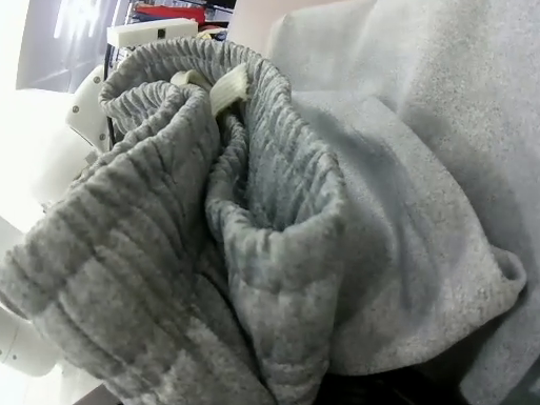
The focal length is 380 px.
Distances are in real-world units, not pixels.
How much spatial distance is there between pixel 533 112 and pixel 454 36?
2.28 inches

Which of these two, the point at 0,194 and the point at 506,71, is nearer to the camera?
the point at 506,71

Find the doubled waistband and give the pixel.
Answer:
(225,218)

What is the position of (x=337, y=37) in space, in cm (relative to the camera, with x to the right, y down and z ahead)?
(4.7, -11.5, 24.7)

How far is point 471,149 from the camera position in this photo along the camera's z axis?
13.2cm

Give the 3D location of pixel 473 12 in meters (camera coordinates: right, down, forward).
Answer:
(0.087, -0.080, 0.132)

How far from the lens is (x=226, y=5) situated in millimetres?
4246

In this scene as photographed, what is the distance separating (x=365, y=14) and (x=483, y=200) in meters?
0.151

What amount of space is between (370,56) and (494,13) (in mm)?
94

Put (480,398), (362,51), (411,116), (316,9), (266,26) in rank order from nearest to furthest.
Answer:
(480,398) < (411,116) < (362,51) < (316,9) < (266,26)

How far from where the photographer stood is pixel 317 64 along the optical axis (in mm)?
269

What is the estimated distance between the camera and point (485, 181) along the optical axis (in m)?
0.124

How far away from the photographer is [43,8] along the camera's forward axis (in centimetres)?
337.0

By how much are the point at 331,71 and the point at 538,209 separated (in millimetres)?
183

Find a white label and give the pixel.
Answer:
[227, 87]

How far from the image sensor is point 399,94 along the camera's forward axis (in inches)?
7.07

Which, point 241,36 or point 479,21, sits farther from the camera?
point 241,36

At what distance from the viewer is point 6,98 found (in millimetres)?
3113

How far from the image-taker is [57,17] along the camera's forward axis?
12.558 feet
